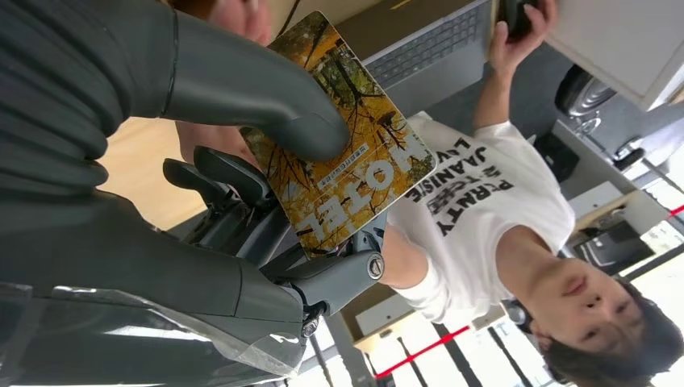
> depth from camera for the point at x=616, y=242
(in cm) Number only.
258.3
> Is the point at x=159, y=138 out past 120 centimetres from the camera?
No.
> Given the point at x=406, y=178 and the point at x=156, y=125, return the one farther from the camera.
point at x=156, y=125
